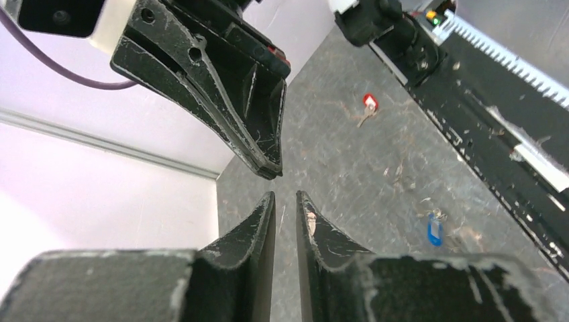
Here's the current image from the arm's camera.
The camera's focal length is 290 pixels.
is the toothed metal strip located at <553, 90> on the gripper's right side
True or false? -> true
How much left-right adjustment before the fingers are lined up with the tiny blue-headed key located at <435, 226>, in cm? Answer in a sentence. -> Compared with the fingertips, the tiny blue-headed key located at <435, 226> sits off to the side by 20.8 cm right.
What's the z-distance of the tiny blue-headed key located at <435, 226> from the camera, in cm? Answer in a sentence. -> The tiny blue-headed key located at <435, 226> sits 40.4 cm from the camera.
Forward gap along the approach axis between gripper tips and the toothed metal strip located at <553, 90>, in cm? Answer in a sentence. -> Looking down the gripper's axis, the fingertips are behind the toothed metal strip located at <553, 90> by 19.9 cm.
